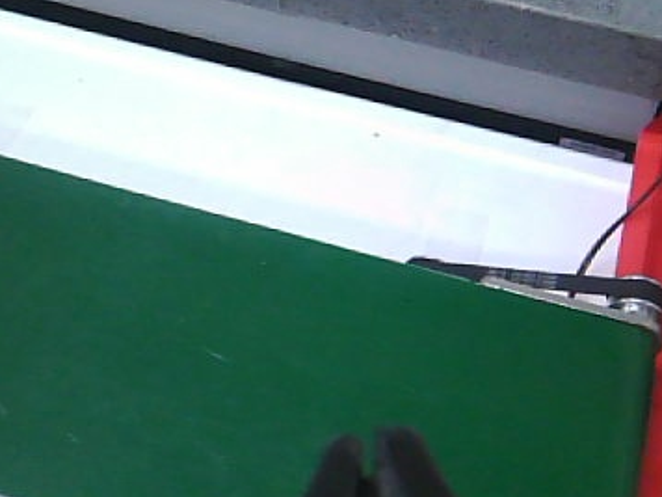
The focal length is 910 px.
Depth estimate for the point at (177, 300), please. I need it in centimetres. Approximately 38.6 cm
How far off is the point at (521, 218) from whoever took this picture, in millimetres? Approximately 505 mm
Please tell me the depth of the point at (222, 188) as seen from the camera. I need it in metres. Approximately 0.519 m
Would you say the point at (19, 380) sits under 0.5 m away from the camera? Yes
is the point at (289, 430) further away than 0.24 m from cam Yes
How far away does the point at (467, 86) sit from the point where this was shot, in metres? Approximately 0.537 m
